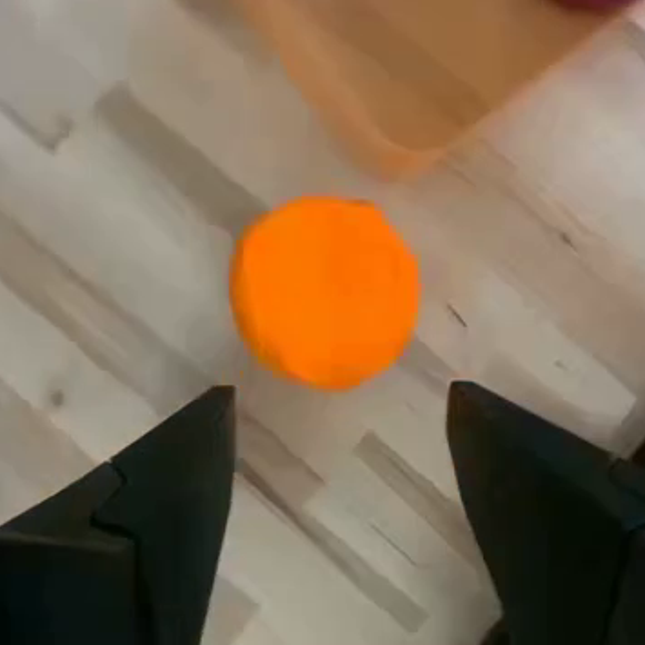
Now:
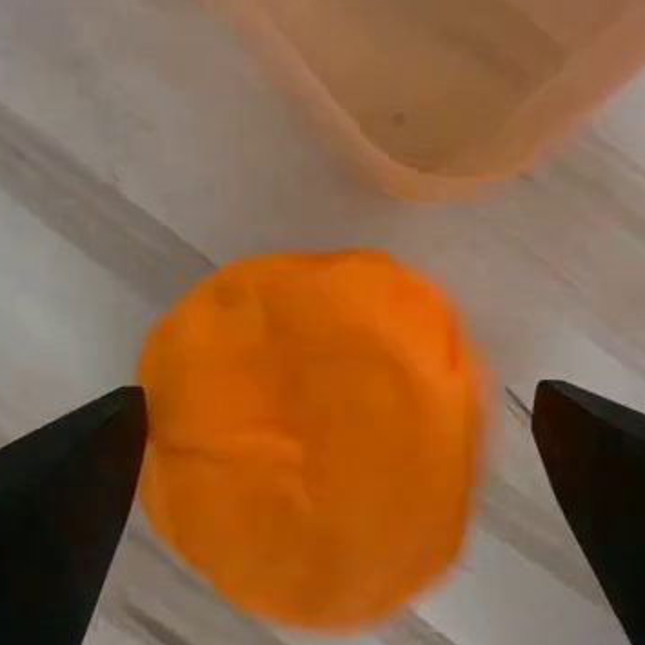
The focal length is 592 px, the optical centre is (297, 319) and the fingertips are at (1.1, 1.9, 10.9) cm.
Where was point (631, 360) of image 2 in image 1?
[521, 292]
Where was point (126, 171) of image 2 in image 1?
[219, 152]
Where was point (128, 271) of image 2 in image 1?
[217, 213]
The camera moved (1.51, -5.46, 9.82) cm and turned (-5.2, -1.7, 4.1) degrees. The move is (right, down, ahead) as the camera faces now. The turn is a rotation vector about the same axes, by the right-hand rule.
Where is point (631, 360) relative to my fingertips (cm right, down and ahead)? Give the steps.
Match in image 1: (521, 292)
Lens distortion: small
With the camera's turn undone = (521, 292) rotated by (5.2, 1.7, -4.1) degrees = (539, 220)
Parallax in y = 220 - 360 = -140 px
Pixels from centre = 220 - 319 = -99 px
Depth = (focal length * move down - pixels from centre * move ahead) / parallax = (592 * (-5.46) - (-99) * 9.82) / (-140) = (-3232.32 - (-972.18)) / (-140) = -2260.14 / (-140) = 16.1 cm
Right of the camera = (x - centre x) * depth / focal length = (631 - 297) * 16.1 / 592 = 9.1 cm
Down from the camera = (y - centre y) * depth / focal length = (360 - 319) * 16.1 / 592 = 1.1 cm
From the fingertips = (right, down, depth) - fingertips = (9.1, 1.1, 16.1) - (1.1, 1.9, 10.9) = (8.0, -0.8, 5.2) cm
Between the fingers? no
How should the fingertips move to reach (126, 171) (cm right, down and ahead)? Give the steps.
Match in image 1: (219, 152)
Lens distortion: small
With the camera's turn undone = (219, 152) rotated by (5.2, 1.7, -4.1) degrees = (221, 99)
Parallax in x = 221 - 126 = 95 px
Pixels from centre = 221 - 297 = -76 px
Depth = (focal length * move right - pixels from centre * move ahead) / parallax = (592 * 1.51 - (-76) * 9.82) / 95 = (893.92 - (-746.32)) / 95 = 1640.24 / 95 = 17.3 cm
Right of the camera = (x - centre x) * depth / focal length = (126 - 297) * 17.3 / 592 = -5.0 cm
Down from the camera = (y - centre y) * depth / focal length = (171 - 319) * 17.3 / 592 = -4.3 cm
From the fingertips = (right, down, depth) - fingertips = (-5.0, -4.3, 17.3) - (1.1, 1.9, 10.9) = (-6.1, -6.2, 6.4) cm
Between the fingers? no
